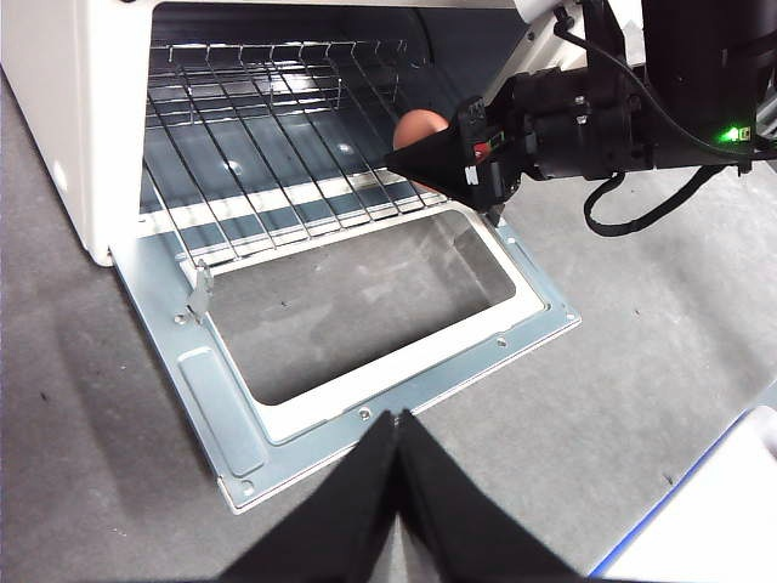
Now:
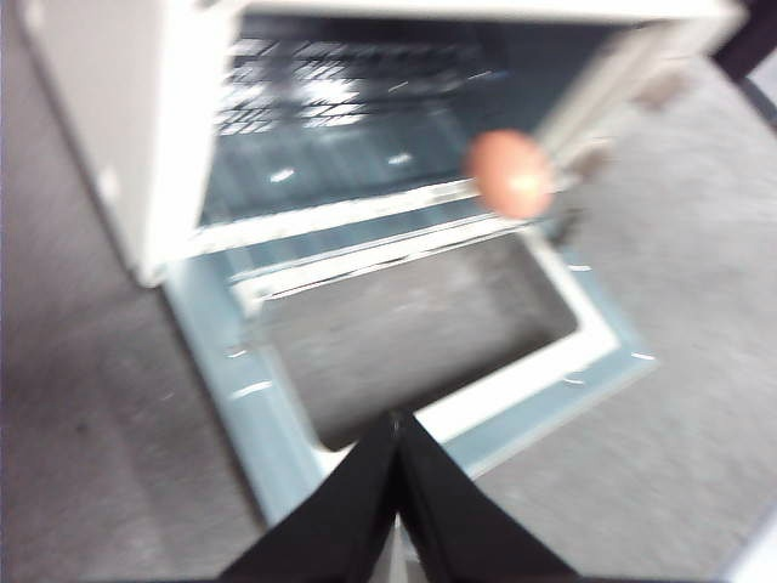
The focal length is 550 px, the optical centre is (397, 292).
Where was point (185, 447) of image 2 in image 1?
[140, 409]
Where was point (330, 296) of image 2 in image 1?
[277, 273]
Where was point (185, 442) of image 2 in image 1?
[140, 405]
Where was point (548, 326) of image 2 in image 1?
[486, 294]
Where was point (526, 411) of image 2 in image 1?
[456, 366]
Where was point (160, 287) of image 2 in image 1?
[114, 266]
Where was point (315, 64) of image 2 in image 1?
[256, 60]
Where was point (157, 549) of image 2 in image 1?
[116, 497]
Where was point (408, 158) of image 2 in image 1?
[351, 144]
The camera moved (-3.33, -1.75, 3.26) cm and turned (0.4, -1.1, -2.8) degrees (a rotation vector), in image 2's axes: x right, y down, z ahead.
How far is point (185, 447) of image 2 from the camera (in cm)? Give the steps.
Same point in image 1: (140, 409)
Lens distortion: small
Without the rotation = (140, 409) rotated by (-0.4, 1.1, 2.8) degrees = (147, 400)
Disparity in y = 400 - 447 = -47 px
Pixels from centre = 400 - 292 = 108 px
Depth = (focal length · move down - pixels from centre · move ahead) / disparity = (550 · (-1.75) - 108 · 3.26) / (-47) = (-962.5 - 352.08) / (-47) = -1314.58 / (-47) = 28.0 cm
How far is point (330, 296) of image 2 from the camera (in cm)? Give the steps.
Same point in image 1: (277, 273)
Lens distortion: small
Without the rotation = (277, 273) rotated by (-0.4, 1.1, 2.8) degrees = (289, 271)
Disparity in x = 289 - 330 = -41 px
Pixels from centre = 289 - 397 = -108 px
Depth = (focal length · move right - pixels from centre · move ahead) / disparity = (550 · (-3.33) - (-108) · 3.26) / (-41) = (-1831.5 - (-352.08)) / (-41) = -1479.42 / (-41) = 36.1 cm
